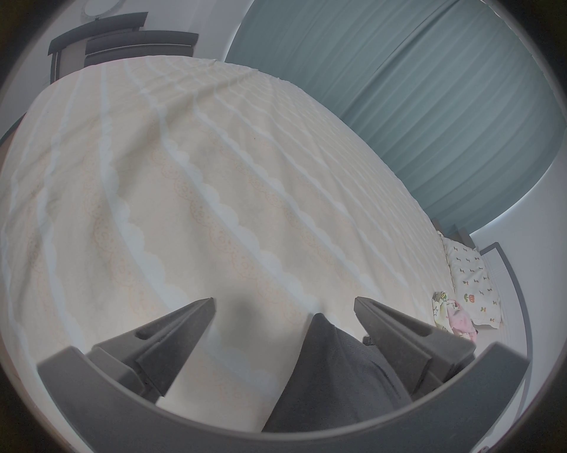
Question: Taking depth into account, what's the distance between the spot at pixel (384, 232) and the spot at pixel (213, 351)? Reply in plain English.
Answer: The spot at pixel (384, 232) and the spot at pixel (213, 351) sit about 0.334 m from each other.

Question: Tell me the distance from the viewpoint to the spot at pixel (410, 269). Reply in plain English.
Answer: The z-distance from the camera to the spot at pixel (410, 269) is 0.273 m.

Question: Report the depth difference of the spot at pixel (285, 149) with respect to the spot at pixel (225, 189). Reply in plain English.
Answer: Relative to the spot at pixel (225, 189), the spot at pixel (285, 149) is further back by 0.098 m.

